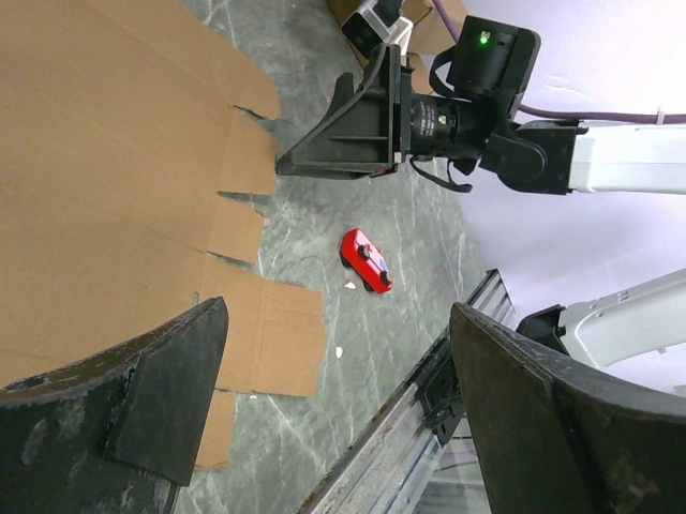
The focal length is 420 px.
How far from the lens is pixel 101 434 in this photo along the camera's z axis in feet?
0.244

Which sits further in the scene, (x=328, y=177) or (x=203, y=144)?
(x=328, y=177)

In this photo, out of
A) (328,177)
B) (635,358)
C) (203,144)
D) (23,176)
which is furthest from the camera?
(635,358)

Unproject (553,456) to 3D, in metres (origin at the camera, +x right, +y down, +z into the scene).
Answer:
(0.041, 0.038, 0.081)

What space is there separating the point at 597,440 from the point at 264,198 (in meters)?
0.324

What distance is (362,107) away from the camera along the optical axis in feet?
1.125

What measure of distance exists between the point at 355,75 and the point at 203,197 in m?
0.330

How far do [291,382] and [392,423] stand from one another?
14.2cm

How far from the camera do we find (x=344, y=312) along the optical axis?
404 millimetres

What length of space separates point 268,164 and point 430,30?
282mm

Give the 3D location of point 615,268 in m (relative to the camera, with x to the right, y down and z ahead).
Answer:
(0.439, 0.014, 0.667)

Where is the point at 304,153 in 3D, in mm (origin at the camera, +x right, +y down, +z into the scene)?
(-29, -84, 332)

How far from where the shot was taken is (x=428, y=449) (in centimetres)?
44.7

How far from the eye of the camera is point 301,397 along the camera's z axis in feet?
1.096

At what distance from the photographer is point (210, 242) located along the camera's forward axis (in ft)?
1.006

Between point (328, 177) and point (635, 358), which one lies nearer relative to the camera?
point (328, 177)

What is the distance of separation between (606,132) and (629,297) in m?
0.163

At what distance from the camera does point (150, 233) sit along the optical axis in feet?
0.895

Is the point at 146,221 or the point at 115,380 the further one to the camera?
the point at 146,221

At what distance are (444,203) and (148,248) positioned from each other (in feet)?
1.631

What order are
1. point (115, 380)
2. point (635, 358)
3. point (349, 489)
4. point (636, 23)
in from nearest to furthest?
point (115, 380), point (349, 489), point (636, 23), point (635, 358)

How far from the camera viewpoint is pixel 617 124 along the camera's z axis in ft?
1.138

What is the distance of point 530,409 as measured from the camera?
91 millimetres
